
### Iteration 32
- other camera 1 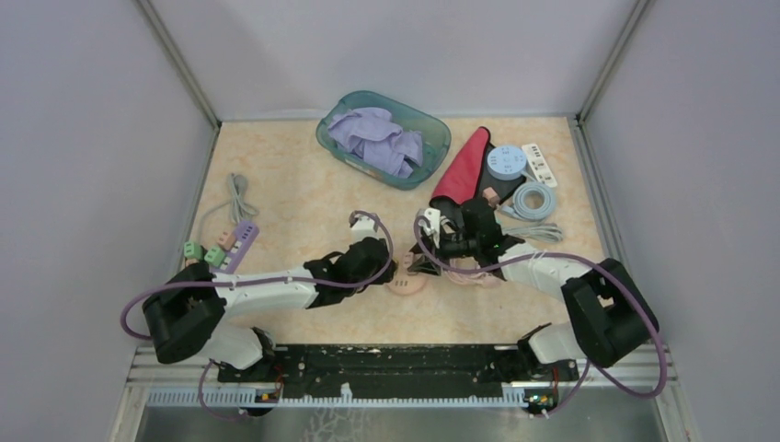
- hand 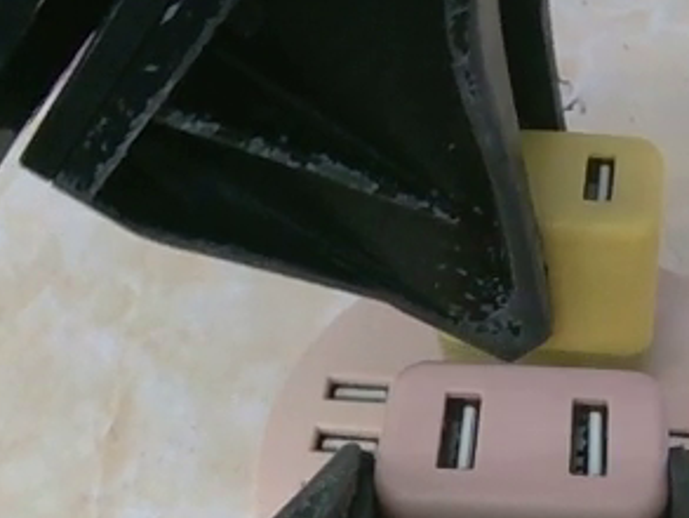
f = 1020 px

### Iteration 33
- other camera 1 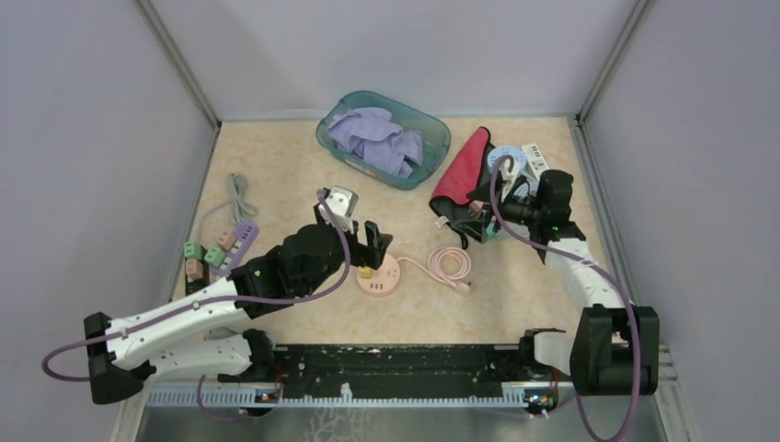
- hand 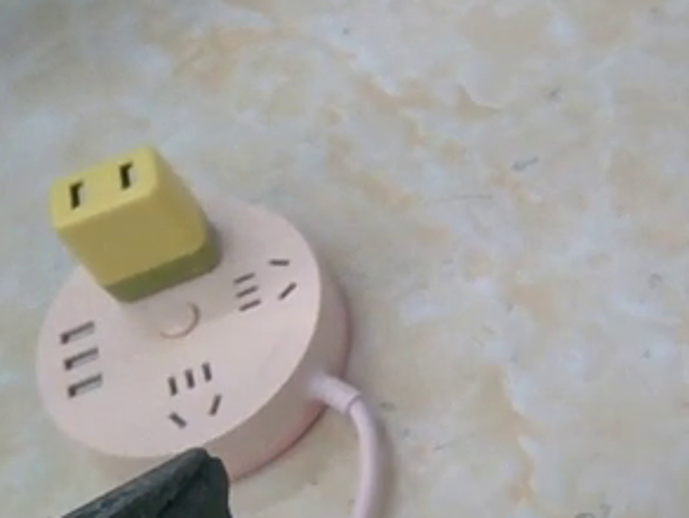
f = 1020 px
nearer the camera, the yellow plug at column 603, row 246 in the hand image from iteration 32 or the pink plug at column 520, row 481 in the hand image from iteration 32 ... The pink plug.
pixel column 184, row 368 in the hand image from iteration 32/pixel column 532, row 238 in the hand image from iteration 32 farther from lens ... Pixel column 184, row 368 in the hand image from iteration 32.
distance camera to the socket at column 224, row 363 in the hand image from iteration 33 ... 36.6 cm.
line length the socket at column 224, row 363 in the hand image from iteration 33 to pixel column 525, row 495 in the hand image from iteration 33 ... 11.4 cm.
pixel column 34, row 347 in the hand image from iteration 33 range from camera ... 43.9 cm.
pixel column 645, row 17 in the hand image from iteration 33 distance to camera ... 43.7 cm.
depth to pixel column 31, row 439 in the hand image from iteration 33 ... 41.3 cm.
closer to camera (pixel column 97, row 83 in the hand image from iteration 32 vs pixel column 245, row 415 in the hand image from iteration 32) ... Pixel column 97, row 83 in the hand image from iteration 32.
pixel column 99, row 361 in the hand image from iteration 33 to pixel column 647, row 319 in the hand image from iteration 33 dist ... 19.6 cm.
